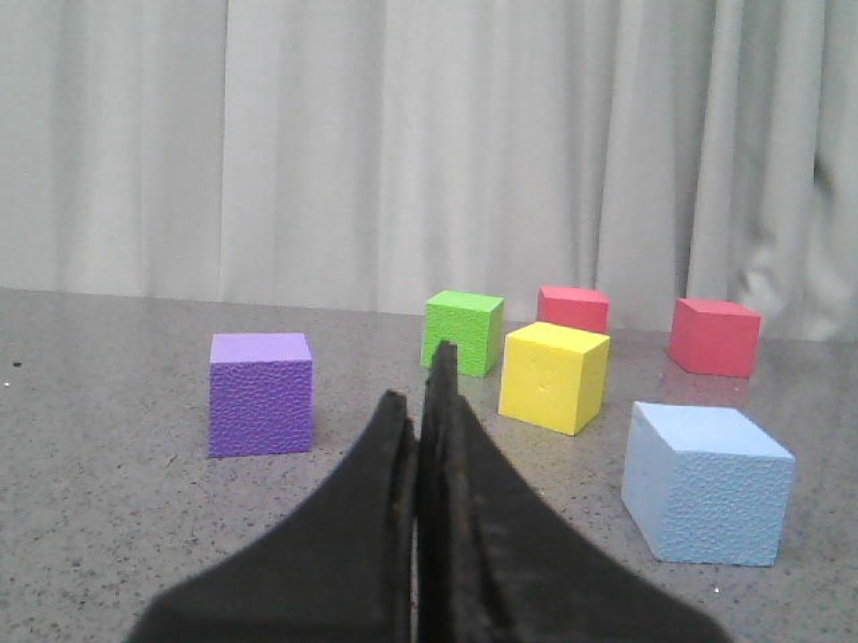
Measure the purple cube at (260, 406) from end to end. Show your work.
True size ≈ 7.8 cm
Endpoints: (260, 334), (260, 453)
Size in pixels = 453 − 334 = 119 px
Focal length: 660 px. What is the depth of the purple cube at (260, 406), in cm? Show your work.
Depth = focal length × true size / size in pixels = 660 × 7.8 / 119 = 43.3 cm
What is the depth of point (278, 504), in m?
0.352
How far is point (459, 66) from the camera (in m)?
0.735
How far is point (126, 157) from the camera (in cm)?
74.8
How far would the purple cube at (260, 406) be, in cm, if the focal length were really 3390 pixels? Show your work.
Depth = focal length × true size / size in pixels = 3390 × 7.8 / 119 = 222.2 cm
